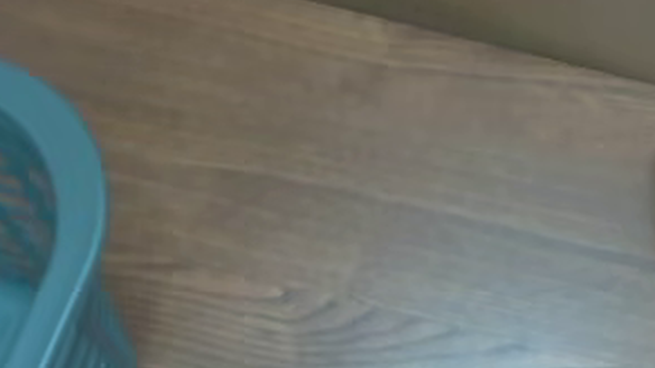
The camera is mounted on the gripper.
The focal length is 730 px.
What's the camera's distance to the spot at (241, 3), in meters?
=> The distance from the camera to the spot at (241, 3) is 0.660 m.
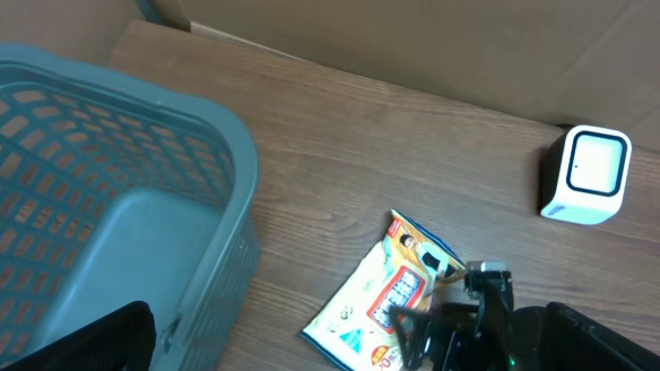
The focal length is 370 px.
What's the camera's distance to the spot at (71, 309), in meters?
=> The distance from the camera to the spot at (71, 309) is 0.492 m.
